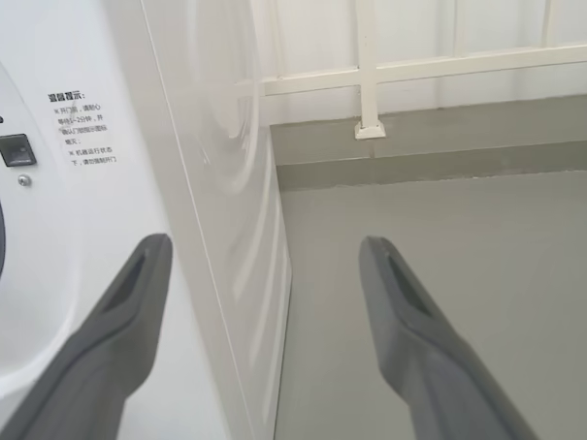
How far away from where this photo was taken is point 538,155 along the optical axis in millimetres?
946

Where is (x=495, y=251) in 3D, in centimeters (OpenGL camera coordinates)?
(32.5, -4.9, -80.4)

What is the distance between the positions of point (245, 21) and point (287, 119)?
1.908 feet

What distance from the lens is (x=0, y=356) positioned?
0.401 metres

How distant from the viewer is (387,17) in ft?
3.008

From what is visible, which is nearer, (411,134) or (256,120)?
(256,120)

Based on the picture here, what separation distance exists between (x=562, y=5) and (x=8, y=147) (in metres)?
0.992

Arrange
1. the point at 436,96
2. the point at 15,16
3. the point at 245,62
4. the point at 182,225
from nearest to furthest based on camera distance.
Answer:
the point at 15,16 < the point at 182,225 < the point at 245,62 < the point at 436,96

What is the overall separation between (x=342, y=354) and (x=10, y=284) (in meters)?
0.460

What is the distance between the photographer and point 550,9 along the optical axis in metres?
0.888

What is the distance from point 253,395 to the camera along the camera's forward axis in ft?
1.640

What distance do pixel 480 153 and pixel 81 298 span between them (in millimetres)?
828

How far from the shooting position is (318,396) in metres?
0.643

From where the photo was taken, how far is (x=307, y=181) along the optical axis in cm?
100.7

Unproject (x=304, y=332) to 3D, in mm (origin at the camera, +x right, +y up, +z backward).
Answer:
(16, -165, -728)

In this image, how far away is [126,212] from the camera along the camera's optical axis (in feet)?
0.934

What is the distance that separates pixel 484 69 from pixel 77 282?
0.877 metres

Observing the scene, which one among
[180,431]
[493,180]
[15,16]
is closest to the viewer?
[15,16]

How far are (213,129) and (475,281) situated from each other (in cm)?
53.6

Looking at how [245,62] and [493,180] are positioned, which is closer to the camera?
[245,62]

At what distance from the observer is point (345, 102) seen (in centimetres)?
105.4

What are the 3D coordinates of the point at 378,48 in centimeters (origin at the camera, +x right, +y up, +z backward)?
(17.6, 34.8, -95.4)

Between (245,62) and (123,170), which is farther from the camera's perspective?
(245,62)
